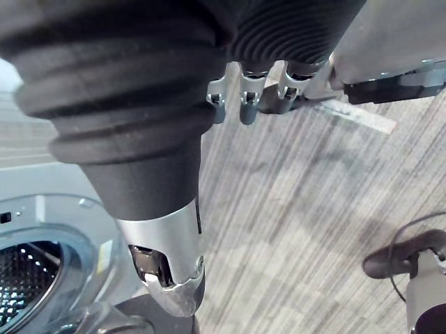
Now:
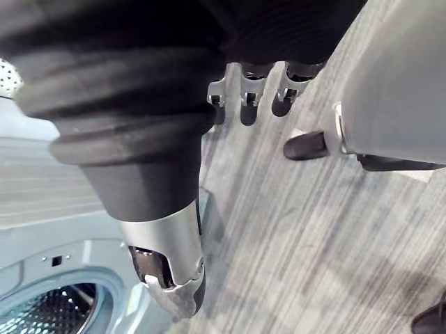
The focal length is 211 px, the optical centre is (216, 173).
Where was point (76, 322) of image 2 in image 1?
[45, 283]
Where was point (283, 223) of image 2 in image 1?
[253, 179]
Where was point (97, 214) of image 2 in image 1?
[49, 166]
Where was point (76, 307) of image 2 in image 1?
[44, 269]
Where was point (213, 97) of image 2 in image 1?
on the gripper
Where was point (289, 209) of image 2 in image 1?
[259, 164]
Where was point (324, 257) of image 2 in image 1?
[290, 209]
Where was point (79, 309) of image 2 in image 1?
[47, 271]
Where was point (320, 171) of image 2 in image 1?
[291, 125]
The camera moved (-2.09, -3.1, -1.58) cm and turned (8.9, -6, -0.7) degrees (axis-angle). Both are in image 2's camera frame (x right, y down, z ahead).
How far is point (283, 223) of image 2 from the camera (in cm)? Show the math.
Same point in image 1: (253, 179)
Lens distortion: small
Without the rotation = (253, 179) rotated by (-8.9, 6, 0.7) degrees = (277, 213)
Disparity in y = 213 − 223 = -10 px
Pixels from centre = 213 − 173 = 40 px
Depth = (focal length × move down − pixels from centre × move ahead) ÷ disparity = (211 × (-3.1) − 40 × (-1.58)) ÷ (-10) = (-654.1 − (-63.2)) ÷ (-10) = -590.9 ÷ (-10) = 59.1 cm
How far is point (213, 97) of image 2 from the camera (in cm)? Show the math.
Same point in image 1: it moves with the camera, so can't triangulate
Estimated depth ≈ 17.5 cm
